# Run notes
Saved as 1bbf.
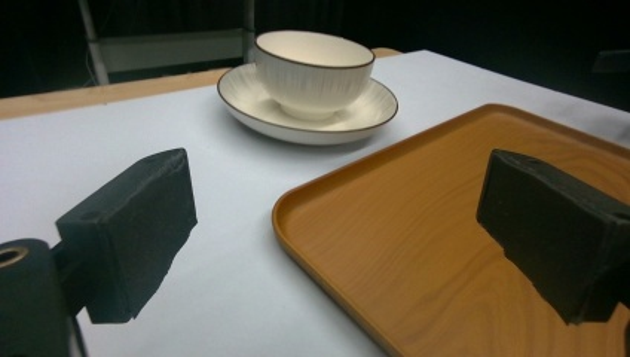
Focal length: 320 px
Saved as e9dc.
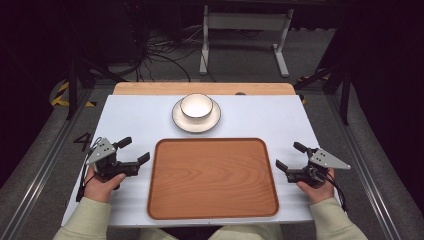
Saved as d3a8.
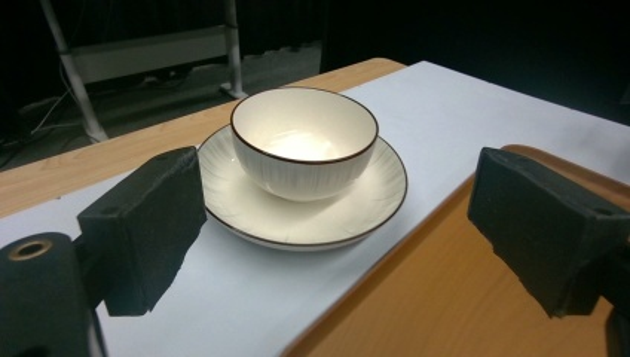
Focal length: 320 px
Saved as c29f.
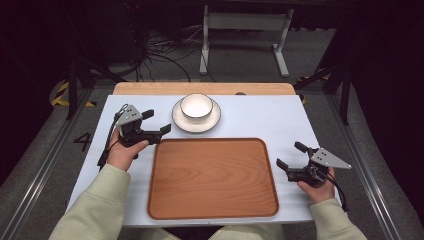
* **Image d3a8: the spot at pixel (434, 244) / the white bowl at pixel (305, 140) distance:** 14.7cm
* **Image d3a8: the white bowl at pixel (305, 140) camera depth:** 30.9cm
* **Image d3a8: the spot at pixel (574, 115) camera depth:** 47.2cm
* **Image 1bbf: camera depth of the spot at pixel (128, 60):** 145.9cm
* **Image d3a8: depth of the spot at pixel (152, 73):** 196.6cm
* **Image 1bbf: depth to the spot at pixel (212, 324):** 15.0cm
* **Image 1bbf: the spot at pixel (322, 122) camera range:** 32.2cm
